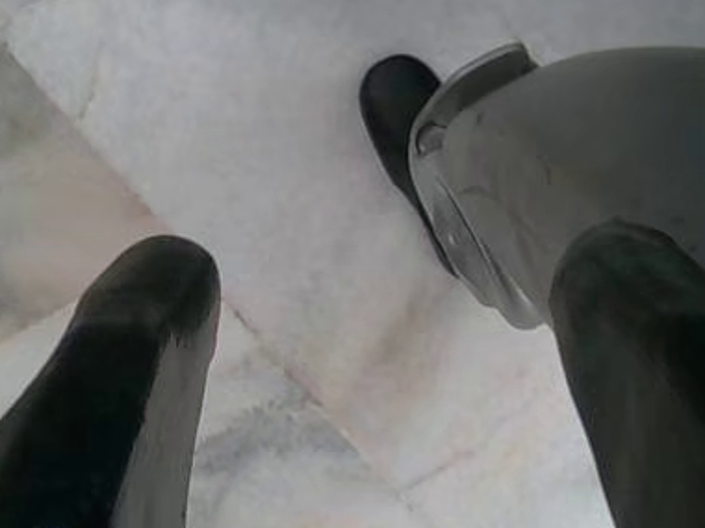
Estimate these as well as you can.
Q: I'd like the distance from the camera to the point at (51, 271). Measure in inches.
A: Close to 23.3 inches.
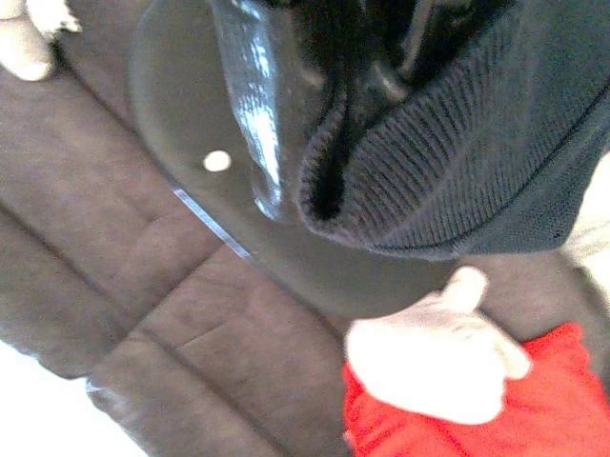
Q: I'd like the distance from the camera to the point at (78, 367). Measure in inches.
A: Close to 30.2 inches.
